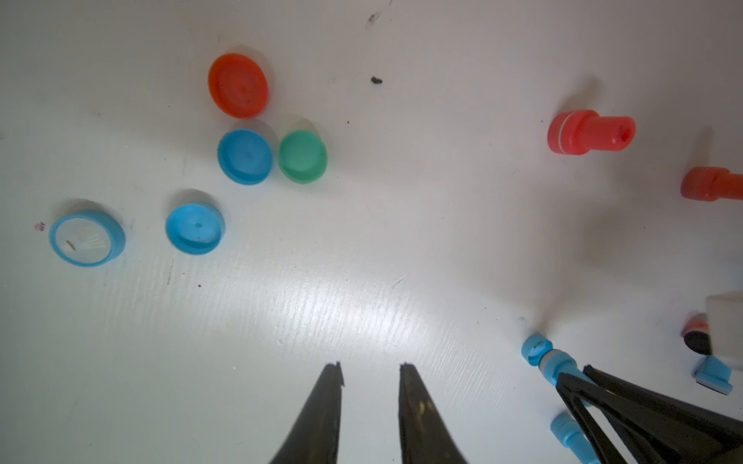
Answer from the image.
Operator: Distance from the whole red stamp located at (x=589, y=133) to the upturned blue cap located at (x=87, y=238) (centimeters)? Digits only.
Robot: 28.0
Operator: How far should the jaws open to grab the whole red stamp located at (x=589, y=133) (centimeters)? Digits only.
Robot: 2.4
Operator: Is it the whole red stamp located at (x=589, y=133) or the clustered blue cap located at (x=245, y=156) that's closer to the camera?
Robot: clustered blue cap
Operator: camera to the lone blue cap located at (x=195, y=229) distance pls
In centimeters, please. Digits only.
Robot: 14.2
